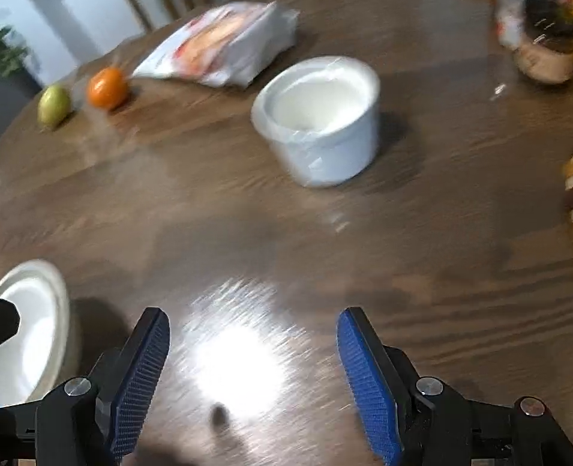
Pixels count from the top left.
Q1. Depth estimate for the point at <555, 355>, please. (Unit: millimetres) No need to be exact. Spell it out.
A1. one hundred seventy millimetres

Q2. For this image, determine the depth of the point at <26, 226>. (Unit: millimetres) No need to be exact. Spell it out.
A2. three hundred eighty-three millimetres

Q3. How far back from the lens is the point at <334, 134>? (Unit: millimetres) No need to be exact. Spell it out.
A3. two hundred twenty-four millimetres

Q4. How far do you reckon the point at <555, 355> is from the point at <26, 226>? (Unit: millimetres) No need to be exact. Spell it out.
A4. five hundred thirty-eight millimetres

Q5. Report the depth value at the point at <384, 32>. (Unit: millimetres) No need to be exact. Spell it out.
A5. three hundred sixty-four millimetres

Q6. Is the point at <360, 124> further back in the scene than the point at <218, 174>? Answer yes or no.
A6. no

